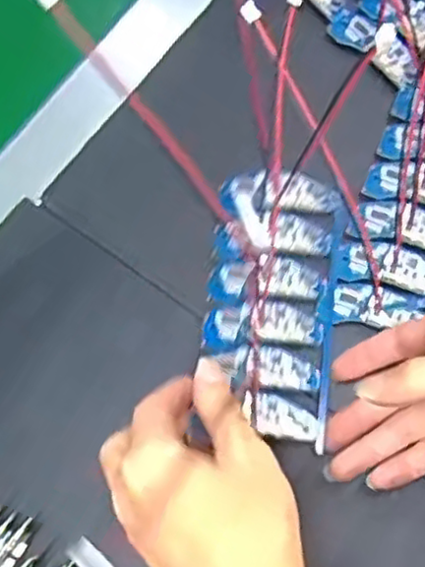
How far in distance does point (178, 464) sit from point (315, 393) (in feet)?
0.330

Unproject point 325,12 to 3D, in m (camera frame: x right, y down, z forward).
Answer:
(0.071, -0.162, 0.432)

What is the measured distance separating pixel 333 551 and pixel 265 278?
15.3 centimetres

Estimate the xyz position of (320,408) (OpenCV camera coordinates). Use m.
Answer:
(0.057, 0.066, 0.349)

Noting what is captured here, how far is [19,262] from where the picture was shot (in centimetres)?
42.1

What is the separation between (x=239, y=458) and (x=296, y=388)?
7.4 cm

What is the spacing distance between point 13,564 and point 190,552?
133mm

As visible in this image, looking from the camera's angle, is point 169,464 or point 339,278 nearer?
point 169,464

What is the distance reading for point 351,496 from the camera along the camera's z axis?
13.45 inches

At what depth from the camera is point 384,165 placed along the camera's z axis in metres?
0.394

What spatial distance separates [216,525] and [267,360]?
0.116m

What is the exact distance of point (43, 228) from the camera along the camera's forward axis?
420 mm

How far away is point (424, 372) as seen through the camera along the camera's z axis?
0.277 m

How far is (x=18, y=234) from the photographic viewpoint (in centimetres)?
42.4

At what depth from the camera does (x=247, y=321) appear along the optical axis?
1.225 feet

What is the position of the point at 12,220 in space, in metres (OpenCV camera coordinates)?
(-0.112, -0.033, 0.427)

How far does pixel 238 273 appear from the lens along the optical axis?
0.385 metres

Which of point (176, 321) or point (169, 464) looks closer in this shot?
point (169, 464)

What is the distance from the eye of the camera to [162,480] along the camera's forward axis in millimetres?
275

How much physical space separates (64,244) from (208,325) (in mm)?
100
